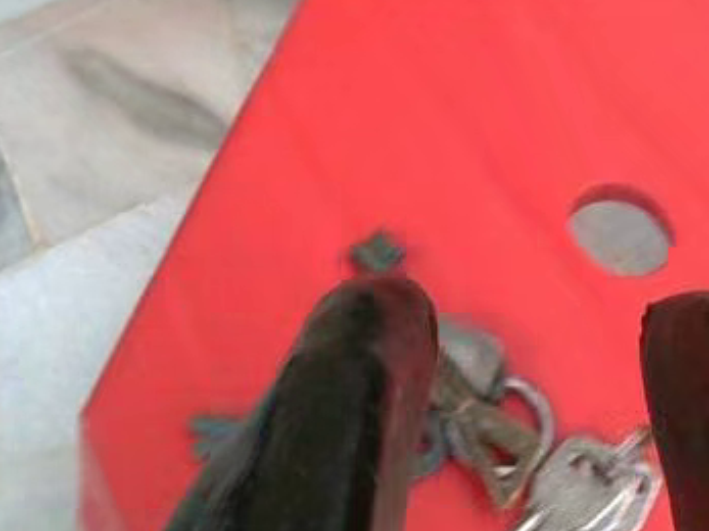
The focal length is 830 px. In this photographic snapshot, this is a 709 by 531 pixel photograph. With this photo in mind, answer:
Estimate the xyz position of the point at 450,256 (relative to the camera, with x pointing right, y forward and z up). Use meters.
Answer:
(0.029, 0.241, 0.003)

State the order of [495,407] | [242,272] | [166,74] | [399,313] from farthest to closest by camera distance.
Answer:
[166,74] → [242,272] → [495,407] → [399,313]

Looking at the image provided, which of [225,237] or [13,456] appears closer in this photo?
[225,237]

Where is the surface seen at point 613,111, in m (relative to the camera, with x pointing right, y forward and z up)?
(0.085, 0.259, 0.051)

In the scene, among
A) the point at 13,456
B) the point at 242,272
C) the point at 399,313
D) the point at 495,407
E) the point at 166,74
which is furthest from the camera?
the point at 166,74

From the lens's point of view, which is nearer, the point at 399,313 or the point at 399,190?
the point at 399,313

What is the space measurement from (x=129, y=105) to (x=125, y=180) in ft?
0.31

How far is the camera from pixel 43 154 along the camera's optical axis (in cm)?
85.9

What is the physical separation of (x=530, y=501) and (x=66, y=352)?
61.7 cm

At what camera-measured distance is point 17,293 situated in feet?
2.57

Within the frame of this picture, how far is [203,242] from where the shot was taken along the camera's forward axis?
0.848 feet

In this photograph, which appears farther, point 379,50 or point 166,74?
point 166,74

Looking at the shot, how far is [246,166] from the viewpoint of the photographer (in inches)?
10.61

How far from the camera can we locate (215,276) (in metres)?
0.25

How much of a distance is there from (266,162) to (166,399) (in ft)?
0.27

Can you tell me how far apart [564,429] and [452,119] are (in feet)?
0.36

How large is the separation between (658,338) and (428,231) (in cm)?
15.2

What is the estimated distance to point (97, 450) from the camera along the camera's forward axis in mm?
233

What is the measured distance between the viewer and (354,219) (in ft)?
0.83

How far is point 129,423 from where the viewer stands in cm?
23.4

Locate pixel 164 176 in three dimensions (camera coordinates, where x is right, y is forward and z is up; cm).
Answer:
(-18.0, 82.4, 8.6)

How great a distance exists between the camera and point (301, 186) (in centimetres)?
26.1

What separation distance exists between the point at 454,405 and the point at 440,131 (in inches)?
3.81
